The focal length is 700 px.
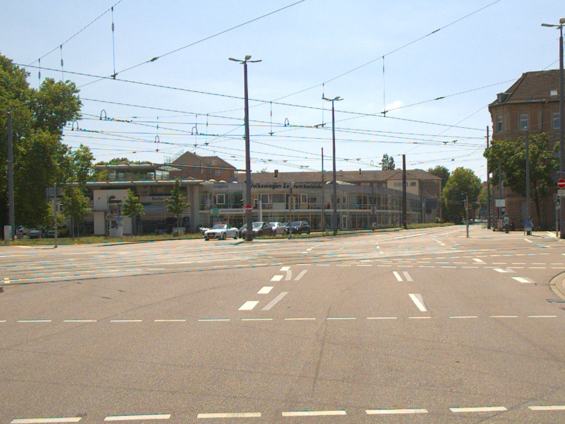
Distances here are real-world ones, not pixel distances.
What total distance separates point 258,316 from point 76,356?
424 cm

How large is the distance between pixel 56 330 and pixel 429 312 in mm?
6017

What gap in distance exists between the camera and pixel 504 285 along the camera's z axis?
673 inches

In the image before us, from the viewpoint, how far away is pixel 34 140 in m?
74.1

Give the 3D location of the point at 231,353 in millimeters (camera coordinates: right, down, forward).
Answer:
(-603, 1613, 8447)

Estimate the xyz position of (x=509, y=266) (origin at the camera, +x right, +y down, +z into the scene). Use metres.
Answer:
(7.39, 1.71, 22.35)

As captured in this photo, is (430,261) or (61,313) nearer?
(61,313)

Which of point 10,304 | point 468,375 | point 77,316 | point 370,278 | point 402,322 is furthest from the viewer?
point 370,278

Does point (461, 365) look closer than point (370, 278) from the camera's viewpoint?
Yes

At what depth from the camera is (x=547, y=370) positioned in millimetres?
7264

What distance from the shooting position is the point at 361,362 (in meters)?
7.81

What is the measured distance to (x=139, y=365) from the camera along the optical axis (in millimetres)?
7854

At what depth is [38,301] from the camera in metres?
14.3

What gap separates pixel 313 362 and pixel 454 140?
31731 mm

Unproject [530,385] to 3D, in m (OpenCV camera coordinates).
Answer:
(2.36, 1.58, 6.47)

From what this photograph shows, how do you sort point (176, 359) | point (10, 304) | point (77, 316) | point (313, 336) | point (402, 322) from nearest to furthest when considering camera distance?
point (176, 359) < point (313, 336) < point (402, 322) < point (77, 316) < point (10, 304)

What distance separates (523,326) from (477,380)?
409 cm

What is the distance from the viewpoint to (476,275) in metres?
19.7

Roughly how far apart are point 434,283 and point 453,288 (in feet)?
4.07

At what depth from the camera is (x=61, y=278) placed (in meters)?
19.7

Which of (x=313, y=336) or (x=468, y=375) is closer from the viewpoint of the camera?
(x=468, y=375)

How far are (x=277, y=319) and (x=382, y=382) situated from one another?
4721mm

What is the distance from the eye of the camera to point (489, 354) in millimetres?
8204
